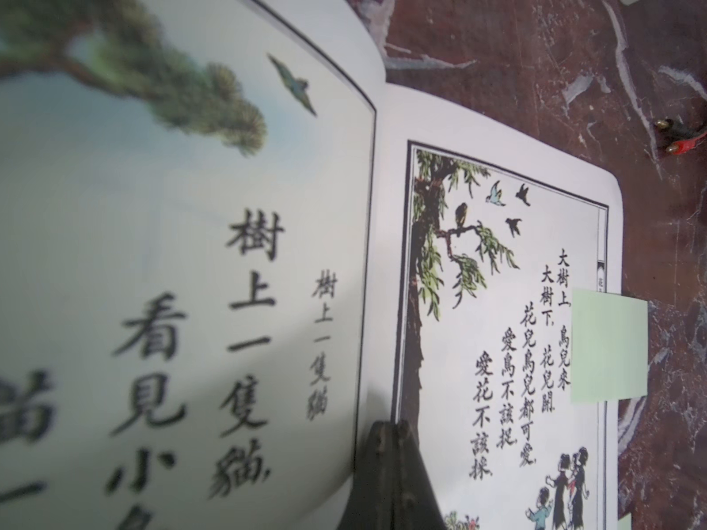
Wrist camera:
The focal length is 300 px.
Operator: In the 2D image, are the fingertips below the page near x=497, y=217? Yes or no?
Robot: yes
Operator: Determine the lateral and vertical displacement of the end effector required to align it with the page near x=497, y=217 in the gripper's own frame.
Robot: 4.4 centimeters to the right; 4.9 centimeters up
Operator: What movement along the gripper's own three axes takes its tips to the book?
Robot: 2.6 centimeters to the left; 6.0 centimeters up; 0.2 centimeters back
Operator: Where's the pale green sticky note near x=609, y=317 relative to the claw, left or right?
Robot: right
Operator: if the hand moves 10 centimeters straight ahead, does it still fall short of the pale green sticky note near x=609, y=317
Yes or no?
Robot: no
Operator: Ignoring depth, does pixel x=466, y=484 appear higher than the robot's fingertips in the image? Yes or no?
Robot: no
